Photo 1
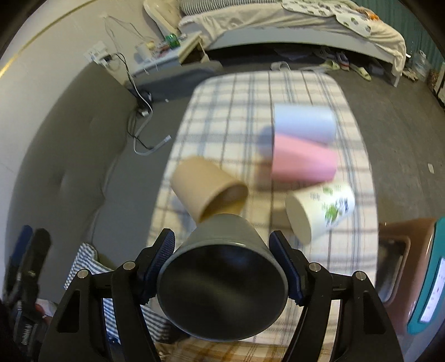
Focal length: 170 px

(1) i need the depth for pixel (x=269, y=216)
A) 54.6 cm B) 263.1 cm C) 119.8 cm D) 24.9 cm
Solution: D
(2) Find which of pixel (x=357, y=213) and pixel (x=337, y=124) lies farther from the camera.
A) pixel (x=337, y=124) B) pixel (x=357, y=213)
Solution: A
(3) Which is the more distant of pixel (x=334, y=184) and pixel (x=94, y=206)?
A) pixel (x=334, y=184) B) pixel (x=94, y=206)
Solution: B
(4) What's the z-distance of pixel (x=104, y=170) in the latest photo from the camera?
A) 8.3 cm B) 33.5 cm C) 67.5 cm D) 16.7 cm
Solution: C
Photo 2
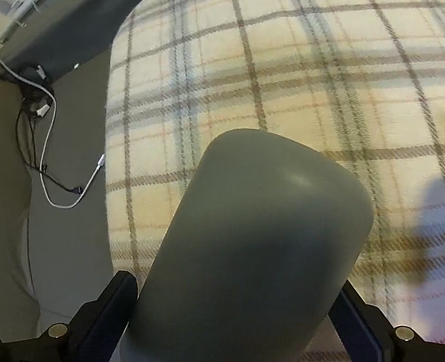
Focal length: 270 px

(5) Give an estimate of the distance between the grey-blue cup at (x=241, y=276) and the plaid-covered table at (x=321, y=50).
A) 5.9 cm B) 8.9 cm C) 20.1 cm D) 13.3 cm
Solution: D
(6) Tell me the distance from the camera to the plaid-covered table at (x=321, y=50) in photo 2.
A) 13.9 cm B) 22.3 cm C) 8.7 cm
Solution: A
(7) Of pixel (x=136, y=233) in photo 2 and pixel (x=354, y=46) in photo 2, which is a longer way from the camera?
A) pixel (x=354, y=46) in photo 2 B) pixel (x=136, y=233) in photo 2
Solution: B
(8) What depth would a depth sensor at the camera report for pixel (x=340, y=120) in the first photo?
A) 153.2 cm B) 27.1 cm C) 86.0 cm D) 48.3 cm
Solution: B
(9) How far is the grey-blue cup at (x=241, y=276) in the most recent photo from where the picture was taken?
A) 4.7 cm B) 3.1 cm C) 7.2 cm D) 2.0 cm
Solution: C
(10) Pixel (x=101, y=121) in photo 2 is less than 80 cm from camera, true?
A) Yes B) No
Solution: A
